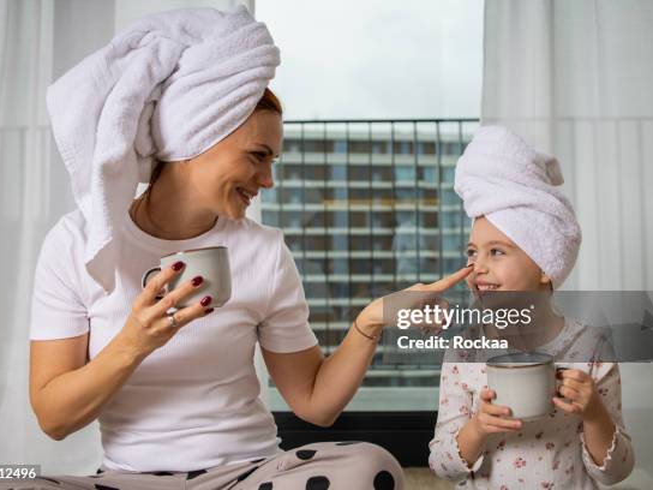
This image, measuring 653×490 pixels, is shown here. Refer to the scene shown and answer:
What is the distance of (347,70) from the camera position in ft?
8.04

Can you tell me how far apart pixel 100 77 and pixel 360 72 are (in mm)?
1470

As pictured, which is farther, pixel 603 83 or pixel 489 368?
pixel 603 83

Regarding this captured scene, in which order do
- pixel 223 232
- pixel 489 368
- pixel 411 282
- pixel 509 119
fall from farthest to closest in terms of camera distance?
pixel 411 282 > pixel 509 119 > pixel 223 232 > pixel 489 368

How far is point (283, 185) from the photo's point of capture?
2.88 meters

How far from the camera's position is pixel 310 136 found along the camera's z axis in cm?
295

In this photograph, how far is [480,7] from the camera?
7.60 feet

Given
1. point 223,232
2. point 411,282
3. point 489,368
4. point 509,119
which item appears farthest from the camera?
point 411,282

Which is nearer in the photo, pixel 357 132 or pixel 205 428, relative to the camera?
pixel 205 428

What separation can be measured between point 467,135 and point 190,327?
1.55m

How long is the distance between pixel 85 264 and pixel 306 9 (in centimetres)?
152

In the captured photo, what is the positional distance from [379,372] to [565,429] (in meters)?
1.69

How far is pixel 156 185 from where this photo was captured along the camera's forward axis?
3.98 feet

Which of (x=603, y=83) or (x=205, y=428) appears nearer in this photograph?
(x=205, y=428)

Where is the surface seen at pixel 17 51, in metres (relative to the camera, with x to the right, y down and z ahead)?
(-0.85, -0.53, 2.07)

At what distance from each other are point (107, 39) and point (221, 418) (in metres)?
1.27

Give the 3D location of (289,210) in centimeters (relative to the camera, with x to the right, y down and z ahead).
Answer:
(-14, -13, 283)

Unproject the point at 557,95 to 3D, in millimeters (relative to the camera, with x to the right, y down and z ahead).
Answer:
(617, -399, 2035)

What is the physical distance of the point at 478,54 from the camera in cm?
230

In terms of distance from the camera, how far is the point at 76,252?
1.17 m

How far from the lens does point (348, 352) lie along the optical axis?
3.98 feet

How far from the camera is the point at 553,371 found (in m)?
1.05

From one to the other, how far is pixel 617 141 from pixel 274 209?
1.28 meters
